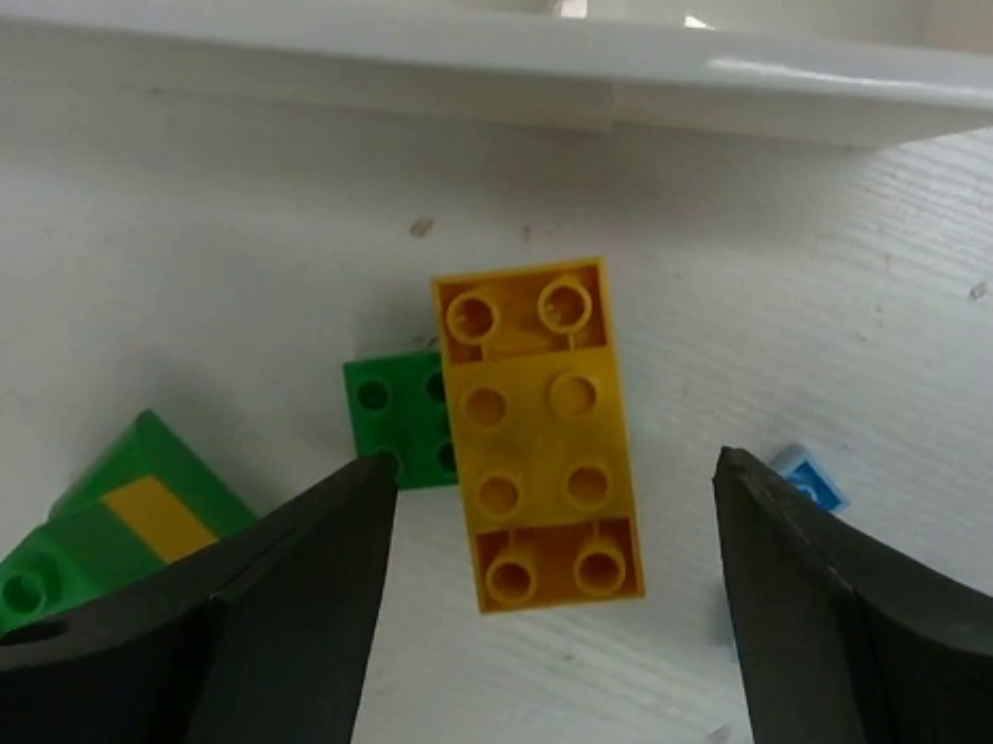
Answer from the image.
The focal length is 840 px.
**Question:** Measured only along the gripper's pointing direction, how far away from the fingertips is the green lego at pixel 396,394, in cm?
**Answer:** 3.4 centimeters

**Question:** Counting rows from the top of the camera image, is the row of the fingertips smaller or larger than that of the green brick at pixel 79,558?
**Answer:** smaller

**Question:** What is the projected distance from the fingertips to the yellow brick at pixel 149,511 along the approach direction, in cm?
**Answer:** 0.7 centimeters

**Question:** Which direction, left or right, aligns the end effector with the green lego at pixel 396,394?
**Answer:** left

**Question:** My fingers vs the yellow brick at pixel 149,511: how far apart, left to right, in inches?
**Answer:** 3.3 inches left

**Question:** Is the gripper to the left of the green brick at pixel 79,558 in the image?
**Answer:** no

